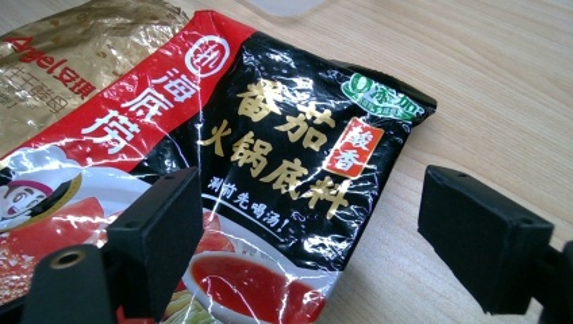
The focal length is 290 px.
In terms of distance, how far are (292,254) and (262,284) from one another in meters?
0.015

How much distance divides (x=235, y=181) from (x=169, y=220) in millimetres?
57

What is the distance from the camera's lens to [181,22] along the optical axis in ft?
0.563

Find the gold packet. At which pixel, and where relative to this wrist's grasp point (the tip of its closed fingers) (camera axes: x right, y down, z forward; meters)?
(81, 46), offset (-0.118, -0.070, 0.043)

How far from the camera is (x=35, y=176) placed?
115mm

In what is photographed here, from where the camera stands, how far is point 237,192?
121 mm

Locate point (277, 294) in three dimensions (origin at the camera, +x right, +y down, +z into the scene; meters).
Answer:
(-0.003, 0.044, 0.098)

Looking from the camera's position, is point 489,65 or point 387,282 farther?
point 489,65

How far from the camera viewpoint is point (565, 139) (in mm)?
167

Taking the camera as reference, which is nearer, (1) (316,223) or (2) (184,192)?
(2) (184,192)

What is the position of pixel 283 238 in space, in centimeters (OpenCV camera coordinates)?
(-0.1, 2.9, 11.1)

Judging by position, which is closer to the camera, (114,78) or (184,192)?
(184,192)

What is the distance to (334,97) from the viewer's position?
142mm

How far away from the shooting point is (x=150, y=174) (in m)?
0.124

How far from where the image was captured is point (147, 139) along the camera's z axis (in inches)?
5.12

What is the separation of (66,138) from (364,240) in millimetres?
138

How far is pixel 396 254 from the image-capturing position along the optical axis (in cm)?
13.1

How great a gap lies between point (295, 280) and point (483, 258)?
57 millimetres
